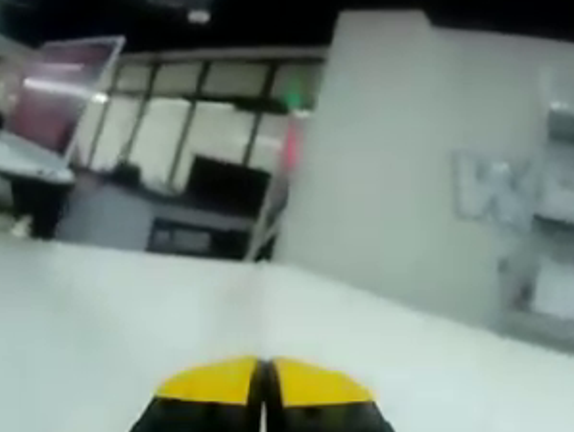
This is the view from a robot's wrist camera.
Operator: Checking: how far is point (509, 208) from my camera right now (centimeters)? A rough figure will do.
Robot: 248 centimeters, roughly.
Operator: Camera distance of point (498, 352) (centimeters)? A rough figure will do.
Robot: That's 81 centimeters.
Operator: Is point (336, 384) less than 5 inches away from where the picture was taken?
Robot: yes
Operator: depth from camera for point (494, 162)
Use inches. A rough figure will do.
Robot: Its depth is about 100 inches.
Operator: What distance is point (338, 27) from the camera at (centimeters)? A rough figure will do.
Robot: It's roughly 303 centimeters from the lens.
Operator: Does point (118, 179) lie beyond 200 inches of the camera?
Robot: no
